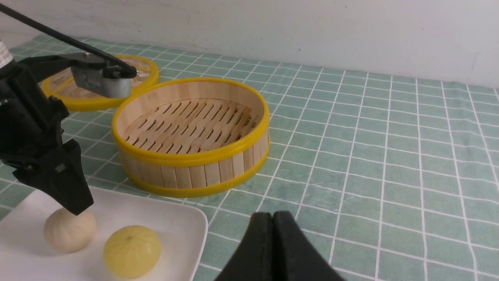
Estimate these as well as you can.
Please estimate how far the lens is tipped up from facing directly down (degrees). 56
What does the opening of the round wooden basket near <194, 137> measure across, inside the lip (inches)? 8.9
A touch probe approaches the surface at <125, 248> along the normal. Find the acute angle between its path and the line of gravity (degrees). 19
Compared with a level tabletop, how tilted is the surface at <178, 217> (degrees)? 46
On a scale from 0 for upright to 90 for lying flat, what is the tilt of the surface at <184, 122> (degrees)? 90
